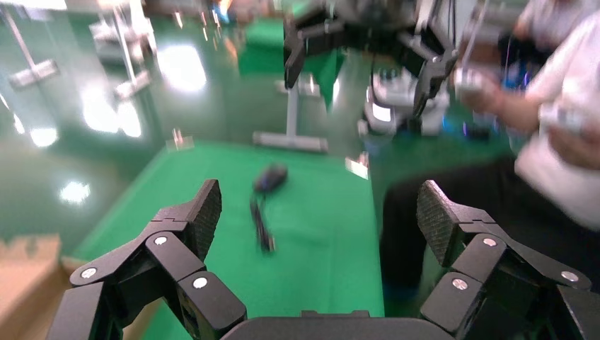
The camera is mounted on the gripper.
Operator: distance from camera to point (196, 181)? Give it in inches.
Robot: Approx. 30.5 inches
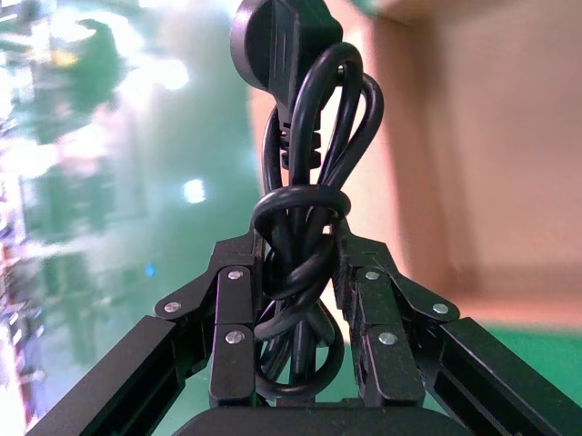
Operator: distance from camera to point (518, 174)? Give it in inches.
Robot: Approx. 11.8 inches
